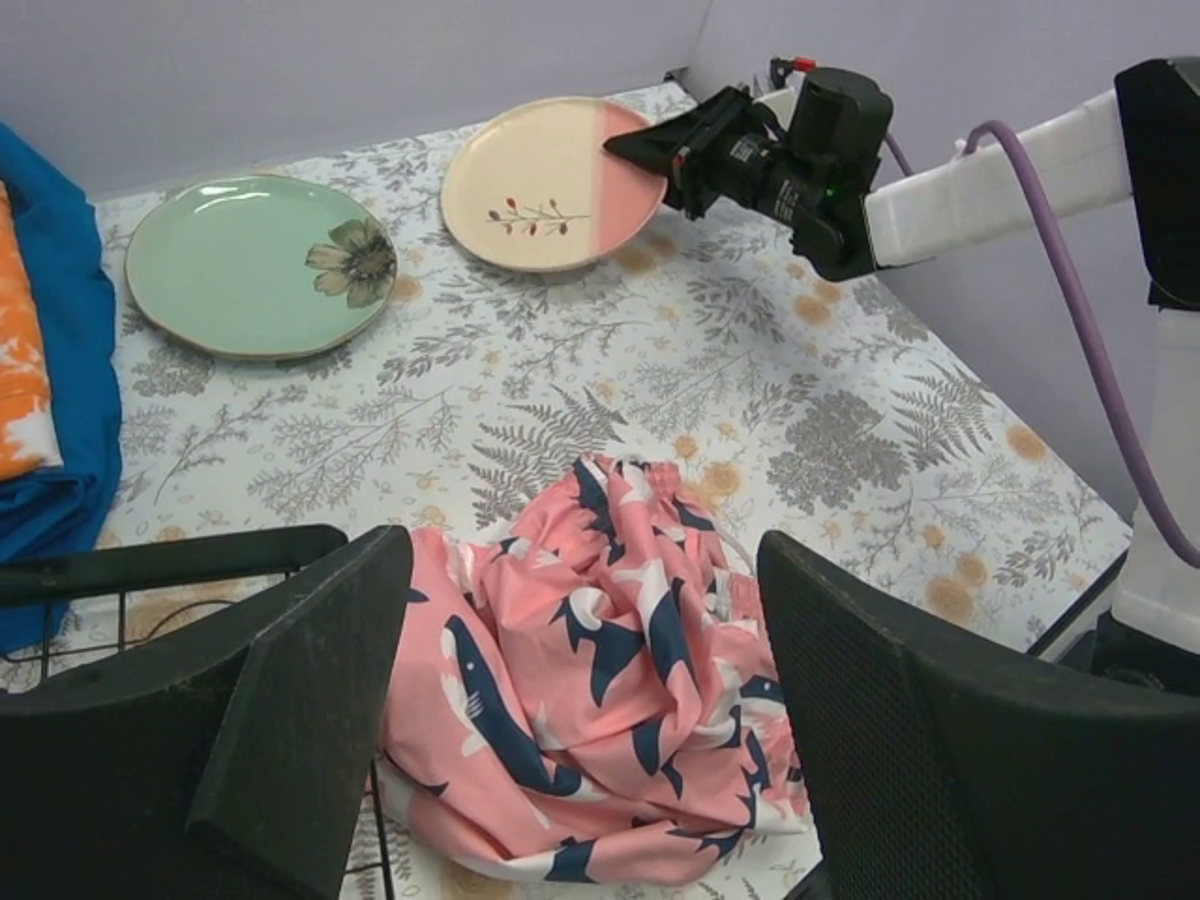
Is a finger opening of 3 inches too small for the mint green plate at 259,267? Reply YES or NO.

YES

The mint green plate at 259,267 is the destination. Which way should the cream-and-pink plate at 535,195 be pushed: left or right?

left

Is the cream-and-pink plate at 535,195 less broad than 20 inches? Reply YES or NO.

YES

